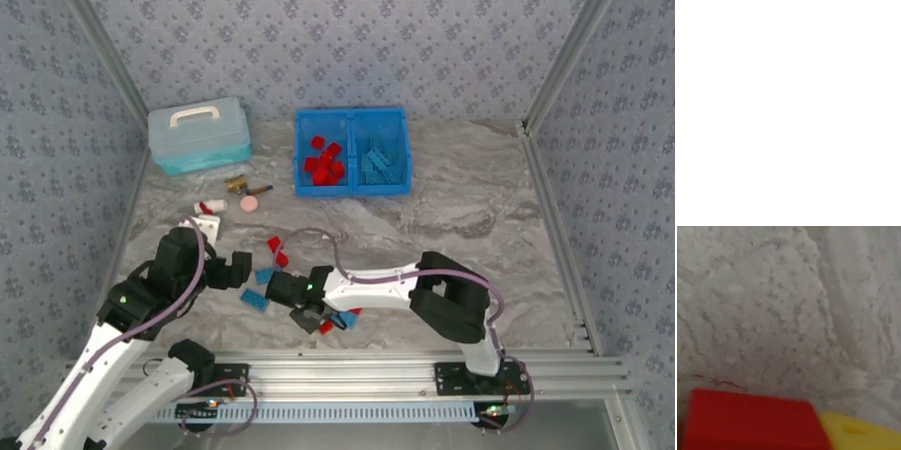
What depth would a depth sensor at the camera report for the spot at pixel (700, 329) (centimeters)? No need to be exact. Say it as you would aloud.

Nine centimetres.

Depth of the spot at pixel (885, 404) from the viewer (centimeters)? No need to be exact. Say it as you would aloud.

Ten centimetres.

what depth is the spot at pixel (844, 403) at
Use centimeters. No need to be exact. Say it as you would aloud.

Ten centimetres.

